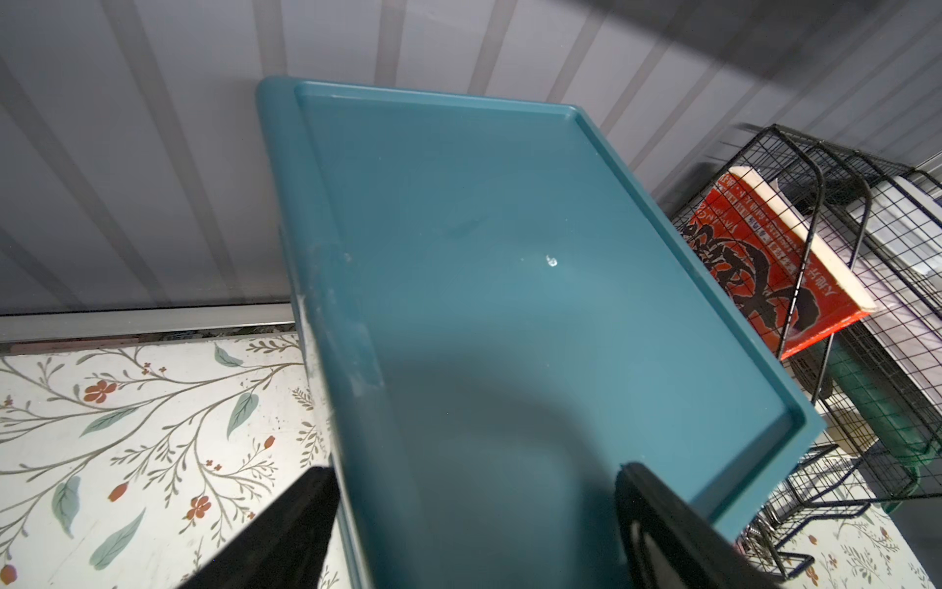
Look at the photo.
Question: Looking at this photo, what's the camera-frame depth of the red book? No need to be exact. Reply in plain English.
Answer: Along the camera's viewing axis, the red book is 29 cm out.

